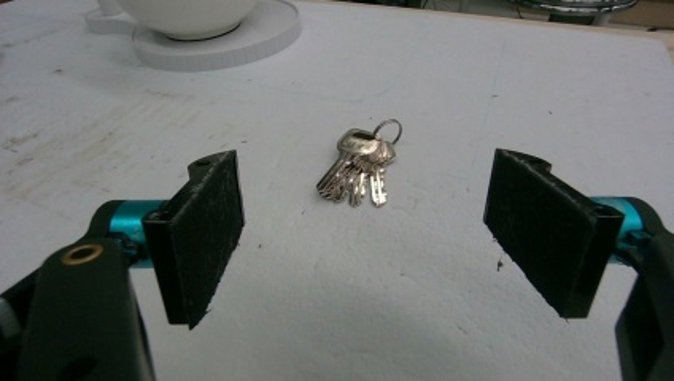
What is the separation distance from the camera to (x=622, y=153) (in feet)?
0.615

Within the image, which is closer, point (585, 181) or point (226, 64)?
point (585, 181)

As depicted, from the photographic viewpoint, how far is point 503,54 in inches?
11.18

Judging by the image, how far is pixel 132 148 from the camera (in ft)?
0.723

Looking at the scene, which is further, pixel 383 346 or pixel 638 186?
pixel 638 186

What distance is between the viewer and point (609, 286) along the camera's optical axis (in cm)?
13.3

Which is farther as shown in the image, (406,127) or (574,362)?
(406,127)

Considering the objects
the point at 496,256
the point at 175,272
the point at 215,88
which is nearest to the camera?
the point at 175,272

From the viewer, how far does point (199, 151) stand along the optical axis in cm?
21.3

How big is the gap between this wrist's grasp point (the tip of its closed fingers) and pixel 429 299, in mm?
50

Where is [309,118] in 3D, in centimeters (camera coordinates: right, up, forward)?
(-1.8, 4.9, 23.3)

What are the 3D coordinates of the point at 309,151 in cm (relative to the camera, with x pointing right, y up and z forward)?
(-1.6, 2.4, 20.6)

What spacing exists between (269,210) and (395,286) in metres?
0.073

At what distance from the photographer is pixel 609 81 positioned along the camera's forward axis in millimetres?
243

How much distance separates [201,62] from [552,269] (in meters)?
0.298

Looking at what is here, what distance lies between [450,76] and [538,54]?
0.274ft

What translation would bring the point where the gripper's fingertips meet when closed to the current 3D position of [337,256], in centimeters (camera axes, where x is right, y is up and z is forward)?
(-0.8, -2.1, 4.0)

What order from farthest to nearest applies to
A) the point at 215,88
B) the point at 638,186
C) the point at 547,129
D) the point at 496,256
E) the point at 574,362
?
1. the point at 215,88
2. the point at 547,129
3. the point at 638,186
4. the point at 496,256
5. the point at 574,362

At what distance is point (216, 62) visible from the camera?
29.4cm

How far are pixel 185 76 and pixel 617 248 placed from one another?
1.006 feet

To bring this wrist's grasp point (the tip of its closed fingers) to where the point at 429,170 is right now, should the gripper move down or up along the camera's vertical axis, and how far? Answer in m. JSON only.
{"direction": "up", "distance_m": 0.019}

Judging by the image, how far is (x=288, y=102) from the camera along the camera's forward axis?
0.820 ft

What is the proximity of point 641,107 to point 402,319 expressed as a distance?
8.51 inches

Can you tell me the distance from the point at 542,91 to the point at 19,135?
0.367 meters

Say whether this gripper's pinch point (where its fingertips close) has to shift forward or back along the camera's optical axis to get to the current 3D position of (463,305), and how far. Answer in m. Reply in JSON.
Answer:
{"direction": "forward", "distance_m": 0.020}

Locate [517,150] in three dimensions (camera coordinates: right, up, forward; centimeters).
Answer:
(10.3, 2.3, 19.5)

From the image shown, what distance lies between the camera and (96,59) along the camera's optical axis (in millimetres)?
329
